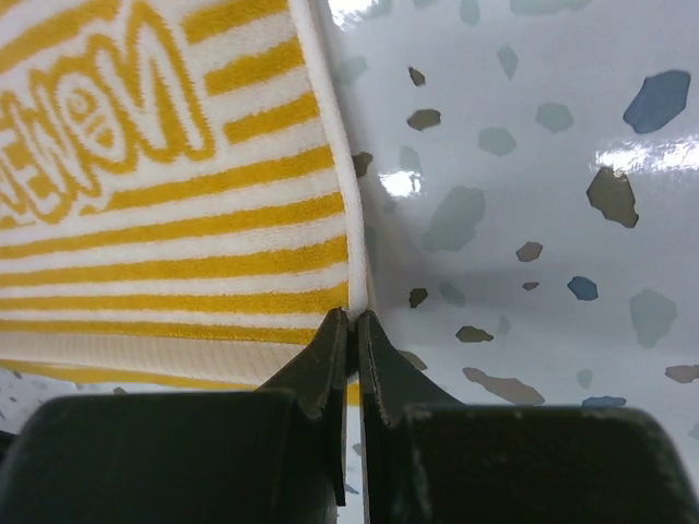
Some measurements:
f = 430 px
Which of the two, pixel (86, 127) or pixel (83, 281), is further from the camera?
Options: pixel (86, 127) | pixel (83, 281)
-> pixel (83, 281)
Say whether pixel (541, 98) is located less than 2.4 in from the camera that shot this.
Options: No | Yes
-> No
what is distance of pixel (551, 368) to the camera
Options: 10.0 in | 6.1 in
-> 6.1 in
How far does the camera sit from pixel (52, 73)?
Options: 12.9 in | 6.6 in
-> 6.6 in
Give me the depth of pixel (575, 337).
Options: 10.5 in | 5.8 in
-> 5.8 in
How far does the camera sit from pixel (228, 293)?
Options: 3.4 in | 7.1 in
-> 7.1 in
What's the length of the vector from pixel (575, 337) to pixel (541, 98)?
Options: 3.1 in | 6.4 in
-> 3.1 in
